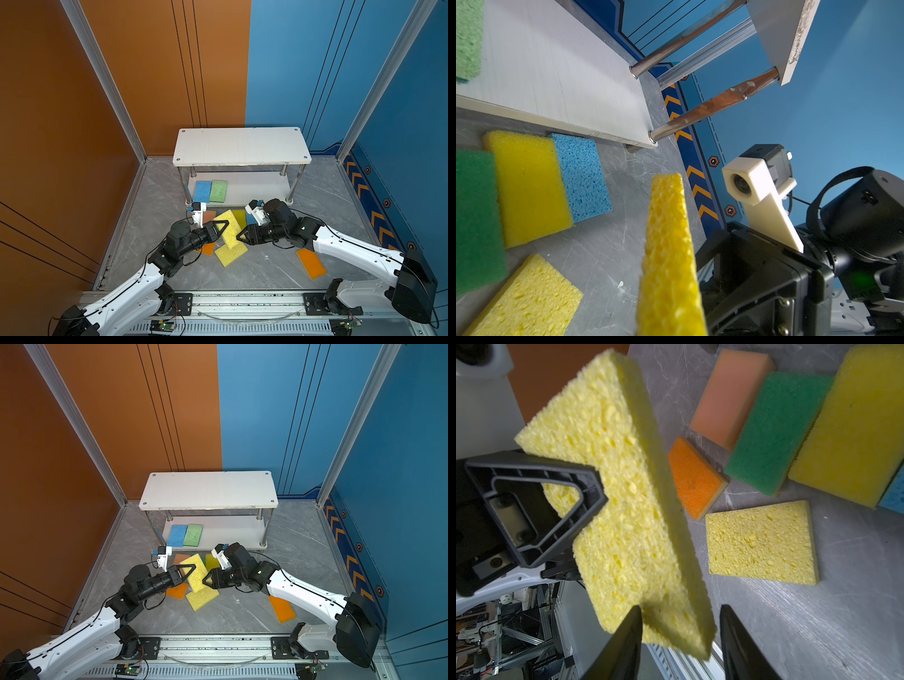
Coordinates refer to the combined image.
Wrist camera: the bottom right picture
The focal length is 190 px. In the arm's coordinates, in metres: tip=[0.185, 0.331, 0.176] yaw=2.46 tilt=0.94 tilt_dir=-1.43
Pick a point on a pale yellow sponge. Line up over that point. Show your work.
Pale yellow sponge: at (621, 475)
Where the gripper would land: (678, 614)
Error right in the picture ≈ 0.000 m
Error up in the picture ≈ 0.060 m
Picture right, in the arm's axes = (cos(yaw), sin(yaw)) = (cos(2.46), sin(2.46)) = (-0.777, 0.630)
Picture up, in the arm's axes = (-sin(yaw), cos(yaw)) = (-0.630, -0.777)
Move = error right × picture right + error up × picture up = 0.000 × (-0.777, 0.630) + 0.060 × (-0.630, -0.777) = (-0.038, -0.047) m
New position = tip + move = (0.185, 0.331) + (-0.038, -0.047) = (0.147, 0.284) m
Length of the move = √((-0.038)² + (-0.047)²) = 0.060 m
Lined up to begin with (within 0.02 m)? 0.060 ≥ 0.02, so no
